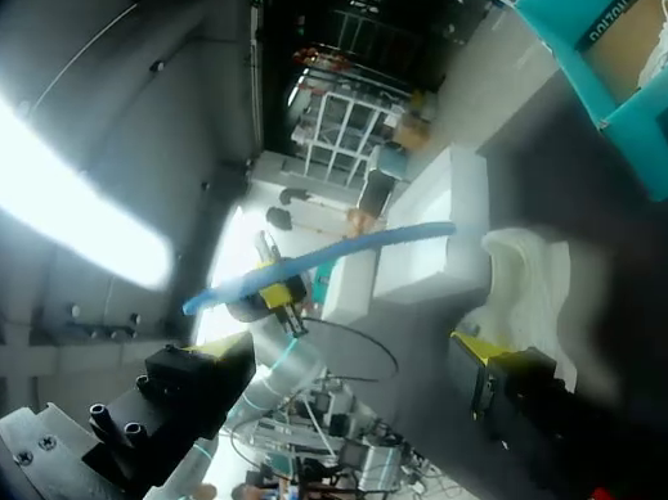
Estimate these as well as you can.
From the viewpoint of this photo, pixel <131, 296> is 313.5 cm away.
